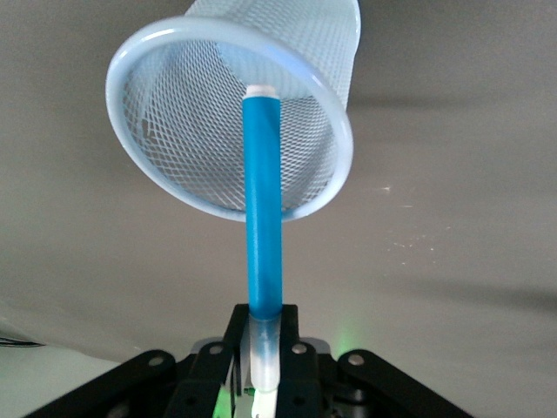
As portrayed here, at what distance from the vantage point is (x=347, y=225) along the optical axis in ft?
0.972

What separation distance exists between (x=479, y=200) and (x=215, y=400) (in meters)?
0.236

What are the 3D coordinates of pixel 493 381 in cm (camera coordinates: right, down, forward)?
(32.1, 25.9, 50.5)

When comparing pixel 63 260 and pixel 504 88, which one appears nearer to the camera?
pixel 504 88

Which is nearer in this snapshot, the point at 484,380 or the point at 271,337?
the point at 271,337

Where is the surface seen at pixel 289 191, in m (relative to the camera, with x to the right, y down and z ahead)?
(0.004, -0.009, 0.157)

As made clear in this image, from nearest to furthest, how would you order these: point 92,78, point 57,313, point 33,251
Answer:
point 92,78 → point 33,251 → point 57,313

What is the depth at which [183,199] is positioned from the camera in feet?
0.484

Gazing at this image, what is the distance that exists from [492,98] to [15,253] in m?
0.598

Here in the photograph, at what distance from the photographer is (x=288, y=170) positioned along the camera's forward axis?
166 mm

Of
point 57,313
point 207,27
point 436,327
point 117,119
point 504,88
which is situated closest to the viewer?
point 207,27

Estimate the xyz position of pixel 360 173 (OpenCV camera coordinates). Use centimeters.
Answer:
(5.9, -2.7, 24.9)

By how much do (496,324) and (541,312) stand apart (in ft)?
0.160

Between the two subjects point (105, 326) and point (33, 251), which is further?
point (105, 326)

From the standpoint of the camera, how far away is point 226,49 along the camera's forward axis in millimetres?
172

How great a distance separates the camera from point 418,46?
17.6 cm

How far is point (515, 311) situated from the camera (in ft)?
1.142

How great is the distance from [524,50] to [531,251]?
0.587 feet

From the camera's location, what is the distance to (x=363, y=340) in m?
0.481

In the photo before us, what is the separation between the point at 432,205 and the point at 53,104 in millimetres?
301

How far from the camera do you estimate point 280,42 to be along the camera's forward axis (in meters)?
0.085

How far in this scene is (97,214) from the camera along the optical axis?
36.2 centimetres

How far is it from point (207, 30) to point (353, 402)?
4.56 inches
